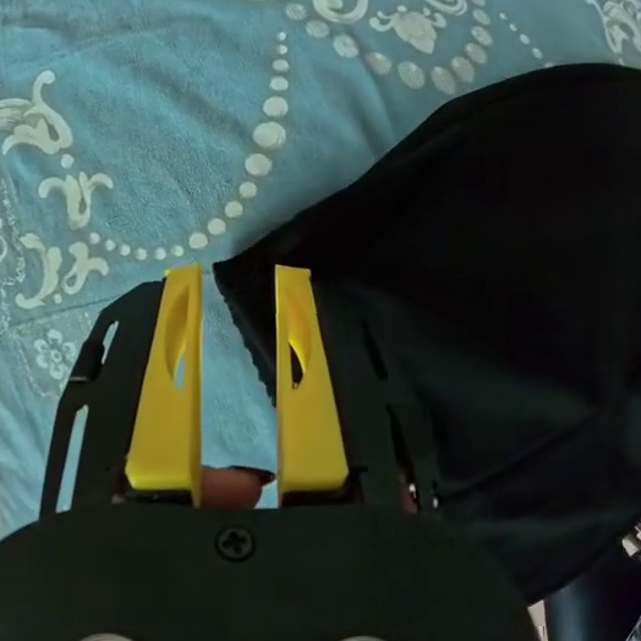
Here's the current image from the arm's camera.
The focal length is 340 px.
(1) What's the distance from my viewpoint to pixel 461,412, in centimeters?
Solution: approximately 26.9 centimeters
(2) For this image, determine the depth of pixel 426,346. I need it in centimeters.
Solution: approximately 25.4 centimeters
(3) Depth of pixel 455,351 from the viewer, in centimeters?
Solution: approximately 25.7 centimeters
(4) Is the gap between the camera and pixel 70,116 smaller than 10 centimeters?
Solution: no
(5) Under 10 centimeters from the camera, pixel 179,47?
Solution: no
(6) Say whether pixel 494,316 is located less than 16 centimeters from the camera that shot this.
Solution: no
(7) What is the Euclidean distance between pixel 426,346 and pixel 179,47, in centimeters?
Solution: approximately 31.1 centimeters
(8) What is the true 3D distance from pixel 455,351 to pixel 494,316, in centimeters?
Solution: approximately 4.3 centimeters
